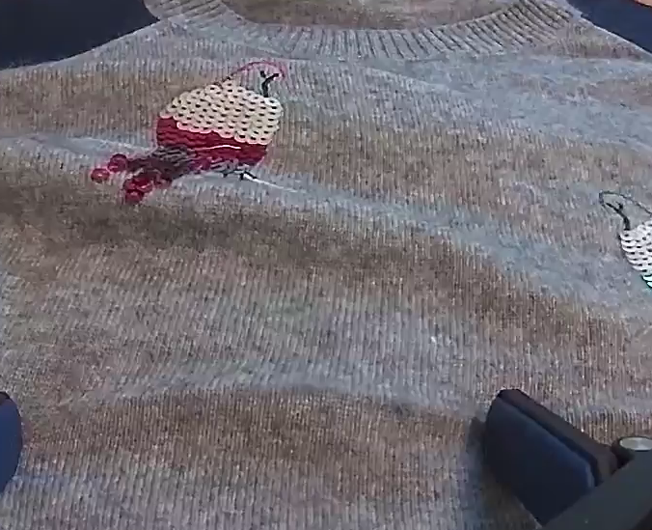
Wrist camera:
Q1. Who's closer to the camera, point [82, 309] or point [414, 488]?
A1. point [414, 488]

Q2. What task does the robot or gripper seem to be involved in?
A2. Handling or folding clothing

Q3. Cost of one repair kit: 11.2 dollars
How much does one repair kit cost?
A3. One repair kit costs 11.2 dollars.

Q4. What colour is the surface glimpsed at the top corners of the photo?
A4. Dark blue

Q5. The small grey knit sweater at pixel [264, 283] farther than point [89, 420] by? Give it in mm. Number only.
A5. 29

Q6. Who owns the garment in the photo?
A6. Can't tell from the photo

